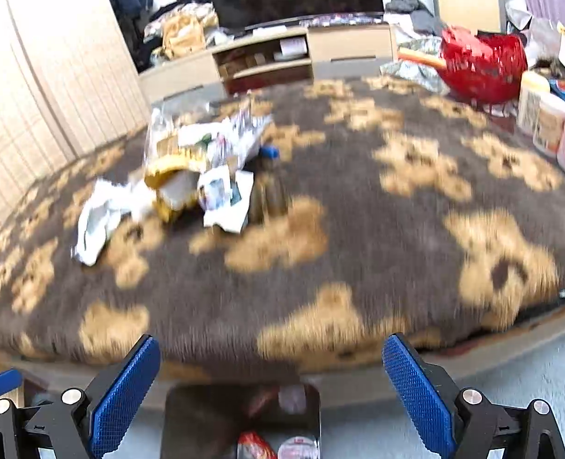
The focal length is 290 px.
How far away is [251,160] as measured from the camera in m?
0.33

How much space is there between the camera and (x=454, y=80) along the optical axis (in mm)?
410

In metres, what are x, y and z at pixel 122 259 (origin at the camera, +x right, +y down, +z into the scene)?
(-0.159, 0.027, 0.252)

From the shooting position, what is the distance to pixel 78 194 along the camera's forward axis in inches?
16.16

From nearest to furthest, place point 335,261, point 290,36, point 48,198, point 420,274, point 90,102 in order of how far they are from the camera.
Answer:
point 420,274 < point 335,261 < point 48,198 < point 90,102 < point 290,36

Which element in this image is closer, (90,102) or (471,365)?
(471,365)

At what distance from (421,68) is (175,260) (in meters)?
1.59

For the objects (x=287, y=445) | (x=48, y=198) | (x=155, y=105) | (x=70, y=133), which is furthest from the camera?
(x=155, y=105)

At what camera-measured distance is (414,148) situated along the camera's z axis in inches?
11.44

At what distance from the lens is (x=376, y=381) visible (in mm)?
417

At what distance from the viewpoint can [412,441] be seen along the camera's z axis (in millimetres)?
368

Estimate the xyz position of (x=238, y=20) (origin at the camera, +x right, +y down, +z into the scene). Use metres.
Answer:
(-0.252, -1.333, 1.434)

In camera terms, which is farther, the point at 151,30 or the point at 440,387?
the point at 151,30

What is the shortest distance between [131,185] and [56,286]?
7.02 inches

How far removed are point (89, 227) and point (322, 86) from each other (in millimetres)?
475

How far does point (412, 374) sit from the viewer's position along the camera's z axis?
7.9 centimetres

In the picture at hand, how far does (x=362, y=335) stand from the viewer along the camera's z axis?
0.17 meters

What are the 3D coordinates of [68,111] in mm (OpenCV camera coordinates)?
(-681, -410, 677)

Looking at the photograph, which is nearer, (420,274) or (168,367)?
(420,274)

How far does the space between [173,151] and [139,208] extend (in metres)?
0.09

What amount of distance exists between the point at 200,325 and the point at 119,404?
121 millimetres

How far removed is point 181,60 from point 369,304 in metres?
1.64

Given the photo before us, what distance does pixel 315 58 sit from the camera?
52.99 inches
